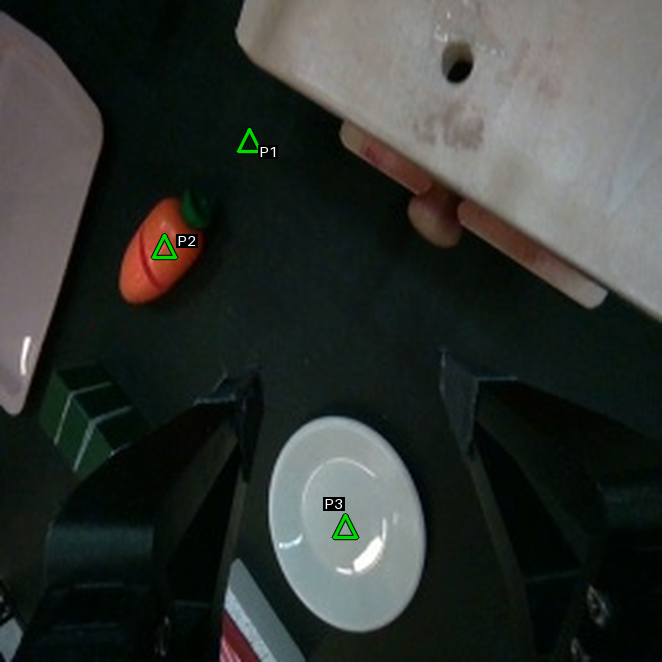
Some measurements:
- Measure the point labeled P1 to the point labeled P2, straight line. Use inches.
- 2.8 in
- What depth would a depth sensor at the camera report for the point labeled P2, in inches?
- 9.8 in
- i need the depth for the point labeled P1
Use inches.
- 9.9 in
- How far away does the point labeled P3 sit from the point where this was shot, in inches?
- 9.3 in
